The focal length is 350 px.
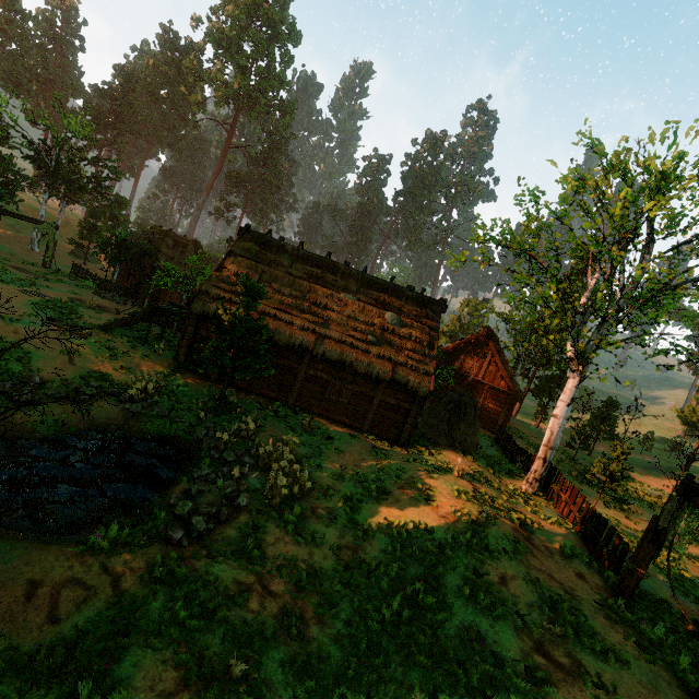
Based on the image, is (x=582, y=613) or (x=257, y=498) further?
(x=257, y=498)

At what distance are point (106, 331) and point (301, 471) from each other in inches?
527

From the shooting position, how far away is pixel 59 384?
513 inches

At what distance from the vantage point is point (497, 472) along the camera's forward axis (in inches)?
696

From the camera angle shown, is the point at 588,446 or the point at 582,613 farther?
the point at 588,446

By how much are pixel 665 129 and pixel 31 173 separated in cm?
11106

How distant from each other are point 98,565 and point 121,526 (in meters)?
1.41

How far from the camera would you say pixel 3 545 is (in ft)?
23.3

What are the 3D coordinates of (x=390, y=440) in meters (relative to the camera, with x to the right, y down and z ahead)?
(2.11, 4.69, 17.97)

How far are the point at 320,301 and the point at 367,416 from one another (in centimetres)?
648

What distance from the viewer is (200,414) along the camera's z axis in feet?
47.8

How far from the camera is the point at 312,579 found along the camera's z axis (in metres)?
8.73

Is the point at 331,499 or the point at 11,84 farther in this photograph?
the point at 11,84

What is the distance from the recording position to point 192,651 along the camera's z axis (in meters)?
6.12

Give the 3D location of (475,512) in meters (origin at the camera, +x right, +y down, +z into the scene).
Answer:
(4.15, 5.38, 11.51)

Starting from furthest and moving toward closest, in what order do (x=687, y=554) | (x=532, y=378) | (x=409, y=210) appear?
1. (x=409, y=210)
2. (x=532, y=378)
3. (x=687, y=554)

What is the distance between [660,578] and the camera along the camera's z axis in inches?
448

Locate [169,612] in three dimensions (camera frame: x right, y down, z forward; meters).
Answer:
(-3.36, 4.92, 6.54)

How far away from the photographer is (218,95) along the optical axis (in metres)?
54.4

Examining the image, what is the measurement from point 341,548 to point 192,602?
13.9 ft

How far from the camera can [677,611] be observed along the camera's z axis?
31.3 feet

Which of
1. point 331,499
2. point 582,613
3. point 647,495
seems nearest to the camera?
point 582,613

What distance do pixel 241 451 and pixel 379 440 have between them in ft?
22.3
